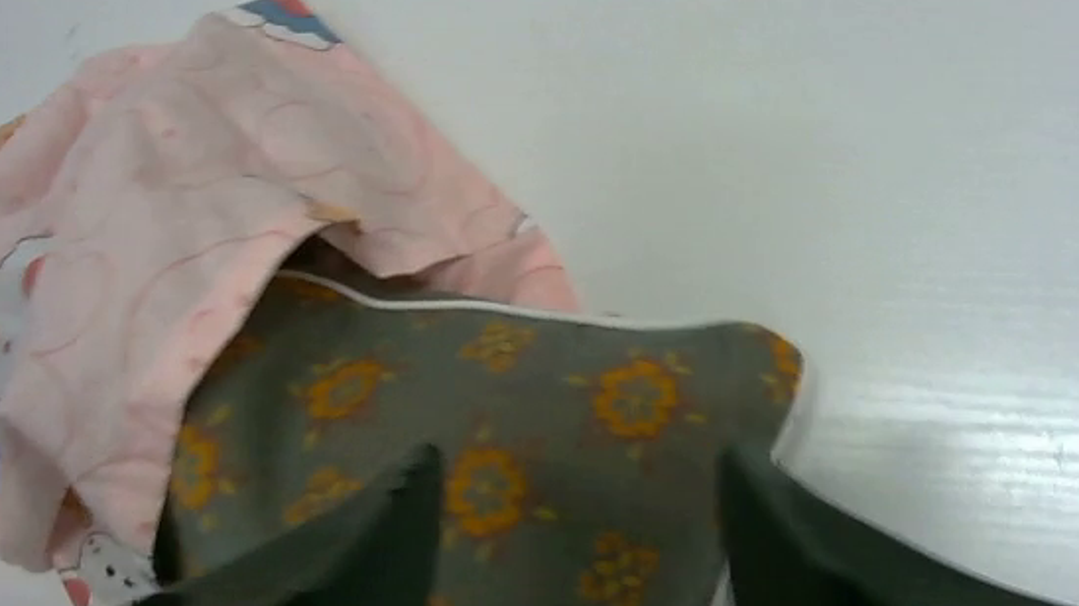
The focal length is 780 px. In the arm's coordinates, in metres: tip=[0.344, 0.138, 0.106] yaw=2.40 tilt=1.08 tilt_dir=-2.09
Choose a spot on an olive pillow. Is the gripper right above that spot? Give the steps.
Olive pillow: pixel (542, 510)
Spot straight below the gripper: (674, 467)
Error right in the picture ≈ -0.034 m
Error up in the picture ≈ -0.011 m
Picture right, in the arm's axes = (cos(yaw), sin(yaw)) = (cos(2.40), sin(2.40)) = (-0.737, 0.675)
Picture up, in the arm's axes = (-sin(yaw), cos(yaw)) = (-0.675, -0.737)
Move = error right * picture right + error up * picture up = -0.034 * (-0.737, 0.675) + (-0.011) * (-0.675, -0.737) = (0.032, -0.015) m
New position = tip + move = (0.344, 0.138) + (0.032, -0.015) = (0.376, 0.123) m
Length of the move = sqrt(0.032^2 + (-0.015)^2) = 0.035 m
Lined up (within 0.02 m)? 0.035 >= 0.02, so no
